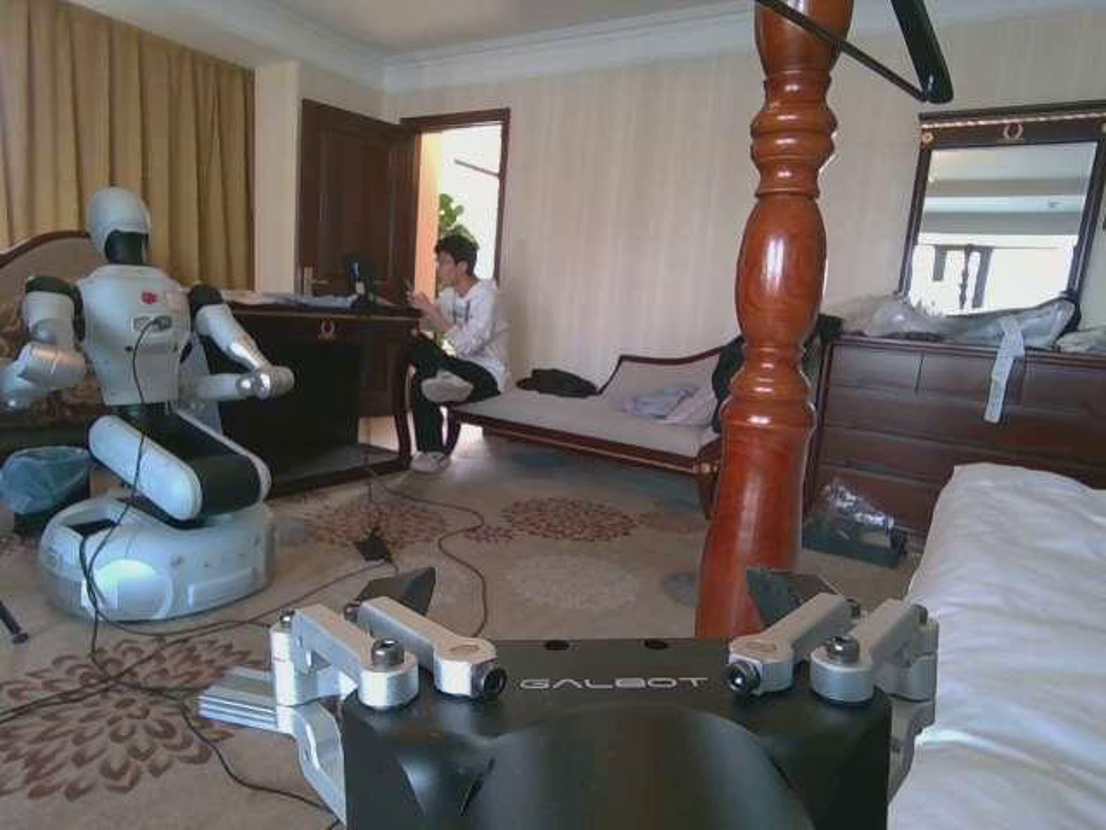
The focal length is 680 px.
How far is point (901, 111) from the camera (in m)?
3.18
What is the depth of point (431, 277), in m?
5.08
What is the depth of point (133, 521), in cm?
178.3
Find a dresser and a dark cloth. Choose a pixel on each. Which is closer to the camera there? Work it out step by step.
Dresser: at (904, 402), depth ≈ 287.6 cm
Dark cloth: at (550, 381), depth ≈ 407.6 cm
Depths: 287.6 < 407.6
Answer: dresser
